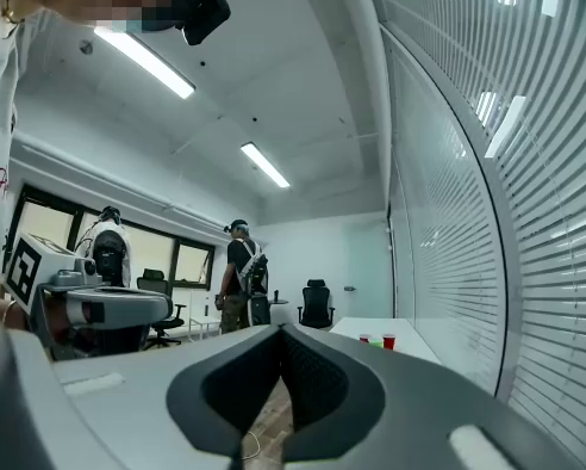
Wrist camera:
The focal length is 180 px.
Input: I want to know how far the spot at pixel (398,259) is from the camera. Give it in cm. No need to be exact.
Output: Its depth is about 214 centimetres.
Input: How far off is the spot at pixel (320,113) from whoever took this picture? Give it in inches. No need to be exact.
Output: Estimated at 100 inches.
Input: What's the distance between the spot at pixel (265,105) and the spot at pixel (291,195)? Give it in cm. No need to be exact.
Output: I'd say 258 centimetres.
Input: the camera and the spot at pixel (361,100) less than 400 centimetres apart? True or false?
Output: True.
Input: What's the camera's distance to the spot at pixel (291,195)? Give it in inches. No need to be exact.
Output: The depth is 187 inches.
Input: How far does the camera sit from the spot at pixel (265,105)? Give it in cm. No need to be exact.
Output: The spot at pixel (265,105) sits about 237 centimetres away.
